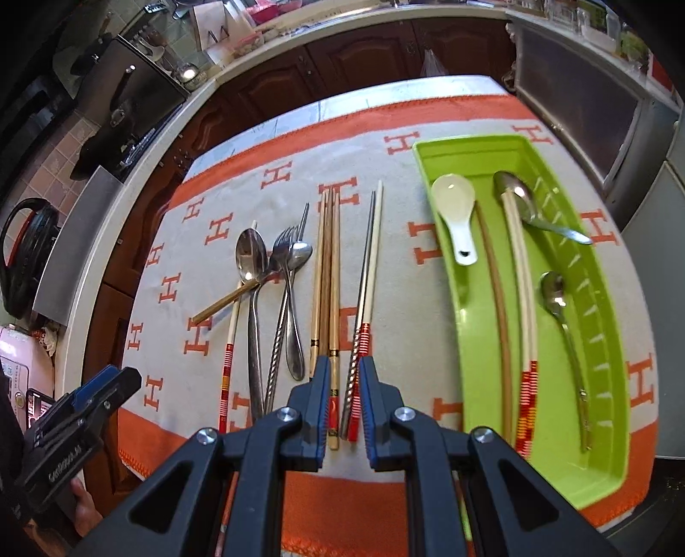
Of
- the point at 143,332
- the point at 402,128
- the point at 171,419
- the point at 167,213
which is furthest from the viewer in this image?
the point at 167,213

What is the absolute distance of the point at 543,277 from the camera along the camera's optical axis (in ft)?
0.50

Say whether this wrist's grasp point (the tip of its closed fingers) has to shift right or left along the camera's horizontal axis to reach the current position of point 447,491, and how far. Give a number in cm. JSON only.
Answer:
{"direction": "right", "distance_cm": 2.3}

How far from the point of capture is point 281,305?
23.2 centimetres

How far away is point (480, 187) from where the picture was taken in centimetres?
21.2

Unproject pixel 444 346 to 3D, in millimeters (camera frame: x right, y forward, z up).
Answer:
(73, 176, -37)

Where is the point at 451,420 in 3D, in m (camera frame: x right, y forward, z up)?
(0.074, 0.154, -0.086)

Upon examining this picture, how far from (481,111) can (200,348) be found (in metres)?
0.47

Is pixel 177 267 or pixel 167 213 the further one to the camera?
pixel 167 213

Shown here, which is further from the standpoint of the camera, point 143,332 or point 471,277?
point 143,332

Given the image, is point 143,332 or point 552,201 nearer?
point 552,201

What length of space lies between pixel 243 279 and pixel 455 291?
0.655 feet

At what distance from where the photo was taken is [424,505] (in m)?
0.04

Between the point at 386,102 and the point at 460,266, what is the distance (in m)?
0.32

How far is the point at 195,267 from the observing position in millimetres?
309

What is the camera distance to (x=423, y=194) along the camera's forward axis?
23.2 centimetres

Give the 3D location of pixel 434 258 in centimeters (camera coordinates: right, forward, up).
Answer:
(7.5, 20.5, 3.0)

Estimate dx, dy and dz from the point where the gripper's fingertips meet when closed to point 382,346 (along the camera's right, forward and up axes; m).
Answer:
(0.028, 0.063, -0.002)

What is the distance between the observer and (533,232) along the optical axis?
0.18 meters

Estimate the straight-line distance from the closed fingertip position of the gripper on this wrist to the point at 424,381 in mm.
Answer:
75

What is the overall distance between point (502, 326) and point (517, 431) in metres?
0.08

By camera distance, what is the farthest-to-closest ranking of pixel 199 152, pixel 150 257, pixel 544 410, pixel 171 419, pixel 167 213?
pixel 199 152 > pixel 167 213 > pixel 150 257 > pixel 171 419 > pixel 544 410

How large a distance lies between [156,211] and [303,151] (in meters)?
0.42

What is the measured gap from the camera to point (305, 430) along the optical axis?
2.99 inches

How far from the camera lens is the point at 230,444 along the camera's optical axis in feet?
0.23

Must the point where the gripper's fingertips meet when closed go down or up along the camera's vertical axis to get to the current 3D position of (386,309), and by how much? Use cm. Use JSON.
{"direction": "up", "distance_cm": 2.5}

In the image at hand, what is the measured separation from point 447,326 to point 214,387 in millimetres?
221
